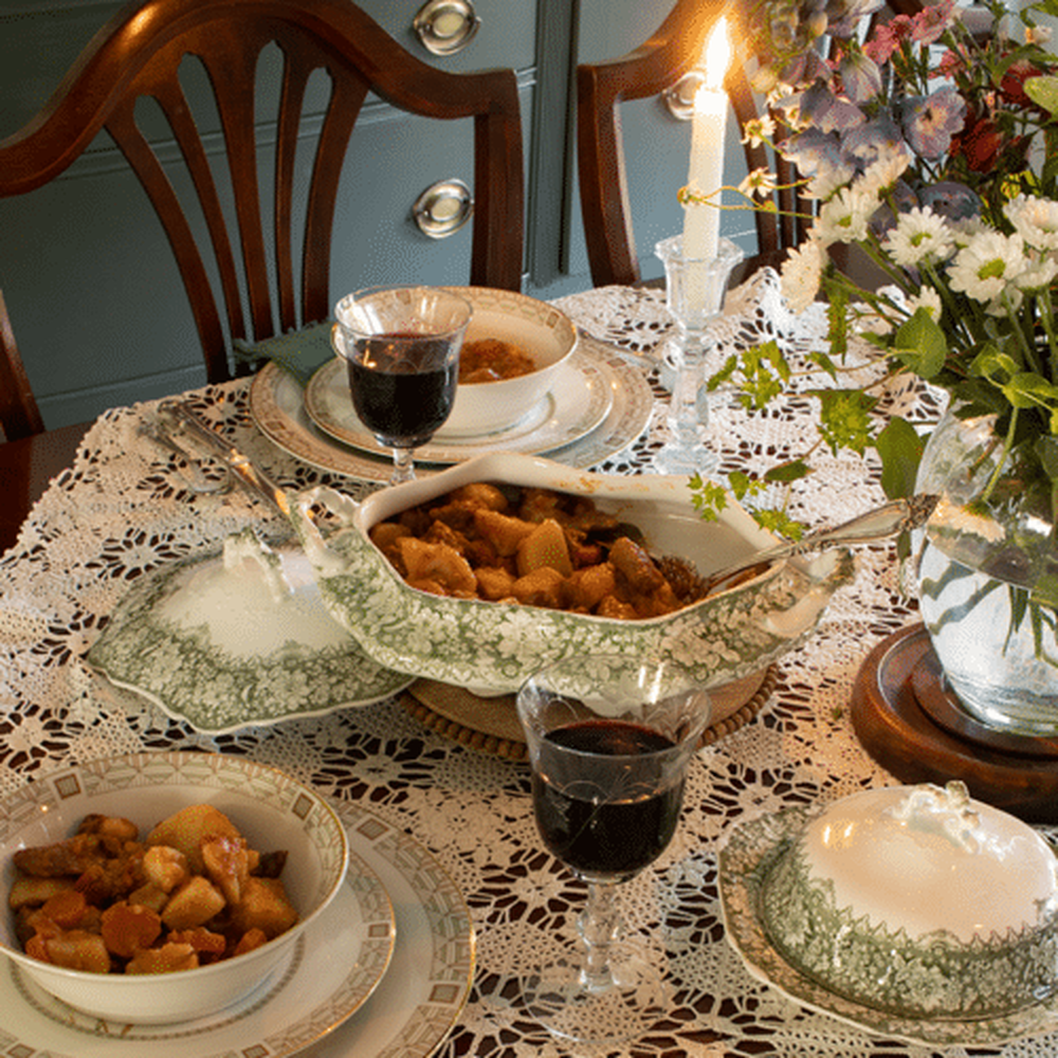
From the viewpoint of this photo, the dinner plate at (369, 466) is 1.268 meters away.
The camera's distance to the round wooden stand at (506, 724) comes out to 1.042 meters.
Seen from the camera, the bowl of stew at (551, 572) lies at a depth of 1.035 meters.
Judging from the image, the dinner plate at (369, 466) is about 0.260 meters long.
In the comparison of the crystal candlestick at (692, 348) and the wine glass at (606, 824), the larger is the wine glass.
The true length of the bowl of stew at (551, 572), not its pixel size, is 0.280 meters.
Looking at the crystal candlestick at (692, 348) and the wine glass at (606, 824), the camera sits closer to the wine glass.
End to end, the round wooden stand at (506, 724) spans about 0.187 meters.
